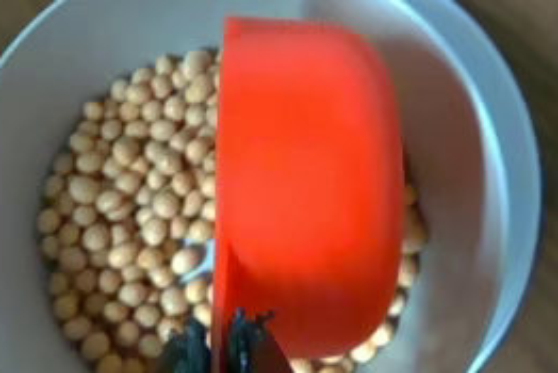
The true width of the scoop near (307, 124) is 2.9 centimeters.
